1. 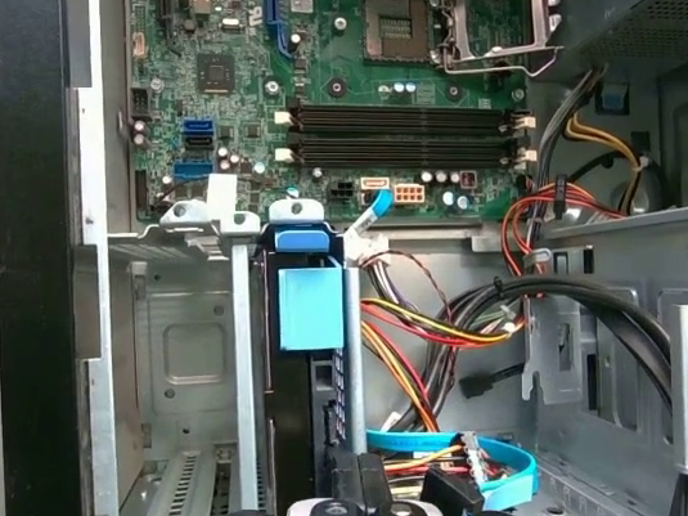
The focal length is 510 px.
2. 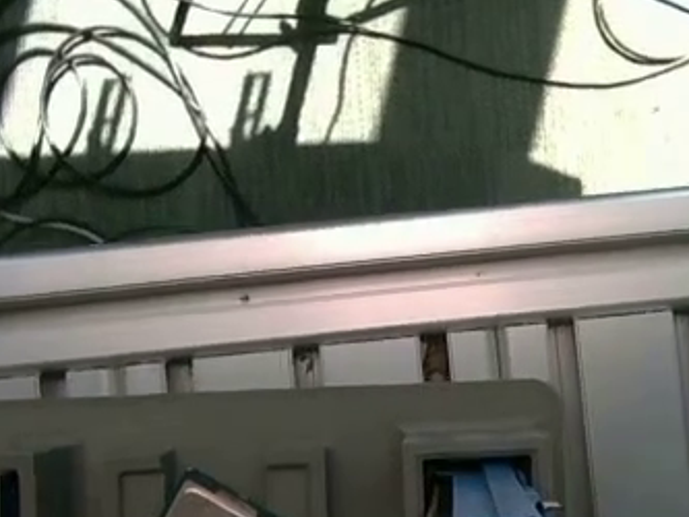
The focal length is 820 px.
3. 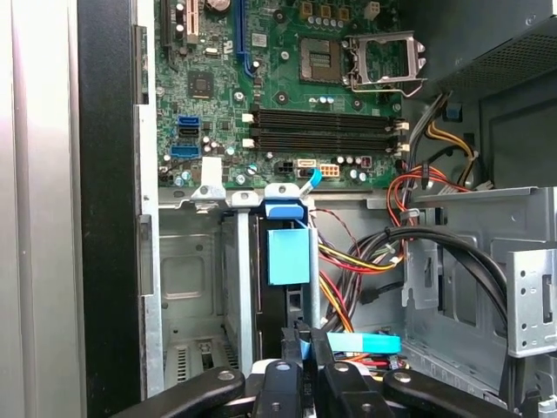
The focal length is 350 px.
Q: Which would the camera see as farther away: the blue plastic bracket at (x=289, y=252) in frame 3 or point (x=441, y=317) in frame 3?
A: point (x=441, y=317) in frame 3
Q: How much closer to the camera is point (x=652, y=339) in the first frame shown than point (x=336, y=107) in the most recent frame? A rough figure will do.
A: 95 mm
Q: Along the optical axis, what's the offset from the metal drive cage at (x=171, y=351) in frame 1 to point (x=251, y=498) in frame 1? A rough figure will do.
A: approx. -140 mm
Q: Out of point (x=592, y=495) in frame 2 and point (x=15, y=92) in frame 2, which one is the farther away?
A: point (x=15, y=92) in frame 2
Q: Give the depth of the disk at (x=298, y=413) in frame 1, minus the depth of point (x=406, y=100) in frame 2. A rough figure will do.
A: -968 mm
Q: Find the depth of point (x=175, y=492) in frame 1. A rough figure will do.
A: approx. 227 mm
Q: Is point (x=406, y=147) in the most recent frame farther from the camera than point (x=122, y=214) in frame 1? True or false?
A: true
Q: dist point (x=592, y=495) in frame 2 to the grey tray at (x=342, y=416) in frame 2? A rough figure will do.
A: approx. 81 mm
